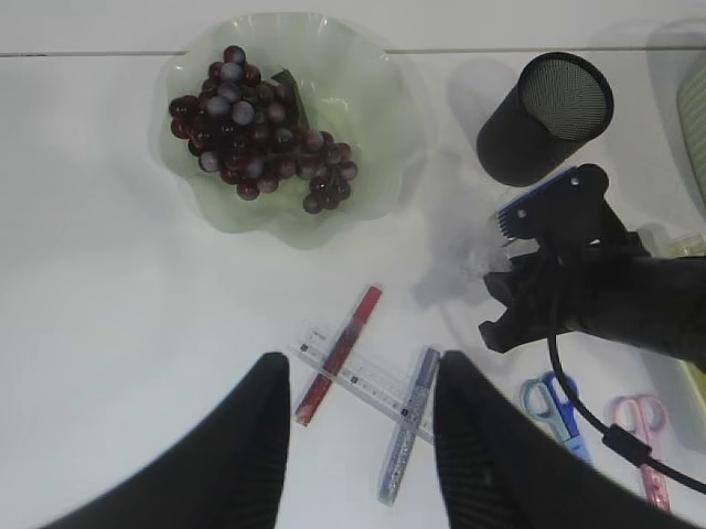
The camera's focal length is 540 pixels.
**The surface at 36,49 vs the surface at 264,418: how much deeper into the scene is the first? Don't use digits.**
forty-one centimetres

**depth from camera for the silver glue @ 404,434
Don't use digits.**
forty-six centimetres

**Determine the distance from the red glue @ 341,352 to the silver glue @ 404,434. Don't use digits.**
nine centimetres

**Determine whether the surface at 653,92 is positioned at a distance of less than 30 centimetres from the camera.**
no

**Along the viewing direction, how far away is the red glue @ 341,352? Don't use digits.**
forty-seven centimetres

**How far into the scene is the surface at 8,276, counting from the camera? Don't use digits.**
forty-five centimetres

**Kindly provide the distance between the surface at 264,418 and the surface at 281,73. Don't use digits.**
forty-four centimetres

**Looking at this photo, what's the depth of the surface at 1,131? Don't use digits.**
forty-eight centimetres

